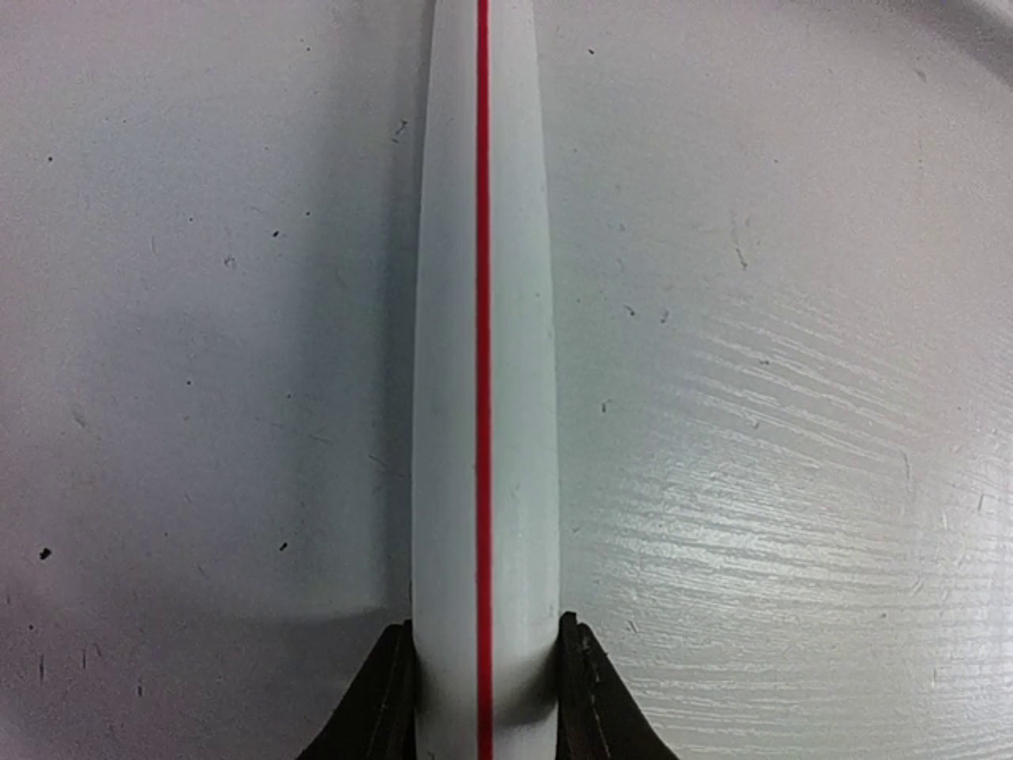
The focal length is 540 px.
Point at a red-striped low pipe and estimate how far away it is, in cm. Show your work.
Pixel: (483, 467)
Endpoints: (415, 380), (554, 380)
Apparent span = 554 - 415 = 139 px
True span ≈ 2.7 cm
Depth = focal length · true span / apparent span = 540 · 2.7 / 139 = 10.5 cm
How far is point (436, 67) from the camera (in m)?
0.125
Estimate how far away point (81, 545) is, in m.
0.097
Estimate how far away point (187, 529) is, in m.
0.099
